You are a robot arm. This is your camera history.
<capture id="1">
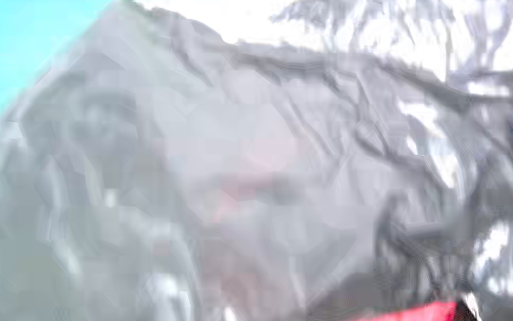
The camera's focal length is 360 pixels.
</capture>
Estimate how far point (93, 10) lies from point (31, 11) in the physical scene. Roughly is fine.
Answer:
59 millimeters
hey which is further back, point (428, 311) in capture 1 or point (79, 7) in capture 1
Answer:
point (79, 7) in capture 1
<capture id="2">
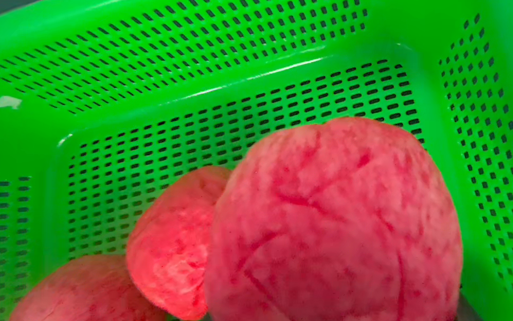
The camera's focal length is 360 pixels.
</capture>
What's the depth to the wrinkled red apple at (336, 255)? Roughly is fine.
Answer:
74 millimeters
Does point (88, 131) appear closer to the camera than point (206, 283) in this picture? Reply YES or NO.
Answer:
NO
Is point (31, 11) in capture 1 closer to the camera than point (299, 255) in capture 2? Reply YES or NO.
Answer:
NO
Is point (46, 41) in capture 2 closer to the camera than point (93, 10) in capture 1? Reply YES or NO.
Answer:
YES
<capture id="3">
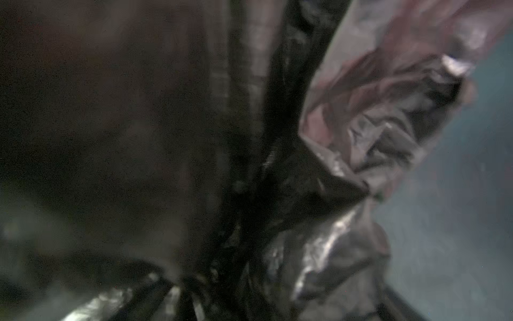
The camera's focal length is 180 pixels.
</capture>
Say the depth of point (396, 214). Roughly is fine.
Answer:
134 millimeters
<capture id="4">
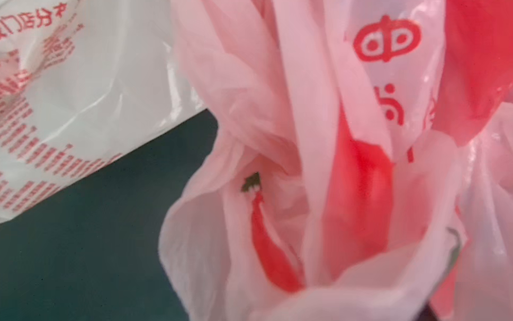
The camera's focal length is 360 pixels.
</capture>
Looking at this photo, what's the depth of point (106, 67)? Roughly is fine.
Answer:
169 millimeters
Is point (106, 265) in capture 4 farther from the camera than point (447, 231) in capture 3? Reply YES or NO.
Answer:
YES
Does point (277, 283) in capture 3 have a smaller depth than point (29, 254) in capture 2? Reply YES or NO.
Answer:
YES
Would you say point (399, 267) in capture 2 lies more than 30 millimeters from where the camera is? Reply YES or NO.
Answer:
YES
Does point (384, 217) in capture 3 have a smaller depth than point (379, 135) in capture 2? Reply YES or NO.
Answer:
NO
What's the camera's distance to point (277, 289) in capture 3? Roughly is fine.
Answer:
67 millimeters
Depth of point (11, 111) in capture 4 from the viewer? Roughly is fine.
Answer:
178 millimeters
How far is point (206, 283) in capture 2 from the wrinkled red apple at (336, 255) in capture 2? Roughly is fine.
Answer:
31 millimeters
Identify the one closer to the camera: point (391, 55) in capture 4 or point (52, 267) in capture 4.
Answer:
point (391, 55) in capture 4
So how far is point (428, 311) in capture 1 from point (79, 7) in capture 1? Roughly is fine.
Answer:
321 millimeters
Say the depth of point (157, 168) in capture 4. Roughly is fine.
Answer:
233 millimeters
